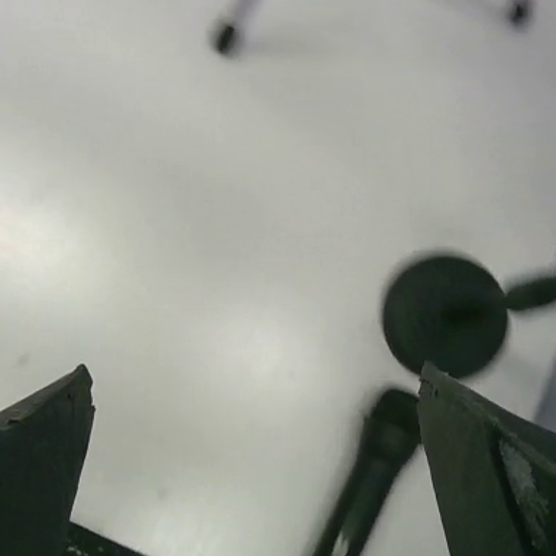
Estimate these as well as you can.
1. If the photo is flipped horizontally, on which side of the tripod leg located at <242, 7> would the short black pole located at <391, 439> appear: right or left?
Left.
2. Which object has less sideways clearance from the picture's left border, the tripod leg located at <242, 7> or the short black pole located at <391, 439>?
The tripod leg.
3. If the photo were rotated 90 degrees clockwise, which would be further right: the tripod leg located at <242, 7> or the short black pole located at <391, 439>?
The tripod leg.
